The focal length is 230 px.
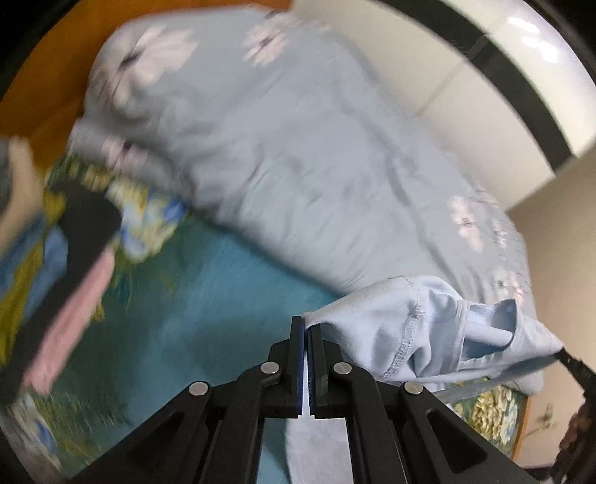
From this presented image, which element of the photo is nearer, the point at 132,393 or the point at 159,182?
the point at 132,393

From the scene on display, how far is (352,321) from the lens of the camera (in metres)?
0.118

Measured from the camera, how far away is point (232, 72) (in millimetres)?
394

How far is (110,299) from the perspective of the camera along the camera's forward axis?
0.253m

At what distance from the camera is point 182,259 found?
0.324 m

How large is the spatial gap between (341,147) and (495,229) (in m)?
0.846

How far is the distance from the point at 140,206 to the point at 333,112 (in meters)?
0.592

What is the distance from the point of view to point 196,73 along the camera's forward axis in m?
0.307

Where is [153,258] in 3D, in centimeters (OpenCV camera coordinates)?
(-22.8, 0.0, 30.5)

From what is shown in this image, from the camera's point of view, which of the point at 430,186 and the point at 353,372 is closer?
the point at 353,372

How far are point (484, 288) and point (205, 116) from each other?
0.794m

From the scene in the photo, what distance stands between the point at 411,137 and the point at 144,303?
100.1cm

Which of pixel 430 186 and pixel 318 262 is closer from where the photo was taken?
pixel 318 262

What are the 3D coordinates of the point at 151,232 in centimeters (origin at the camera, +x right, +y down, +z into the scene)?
(-24.3, -4.2, 31.7)

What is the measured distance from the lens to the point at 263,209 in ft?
1.125

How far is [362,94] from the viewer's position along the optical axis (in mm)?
766

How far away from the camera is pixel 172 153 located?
287 millimetres

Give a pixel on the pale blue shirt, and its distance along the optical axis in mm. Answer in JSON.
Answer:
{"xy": [409, 328], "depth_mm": 126}
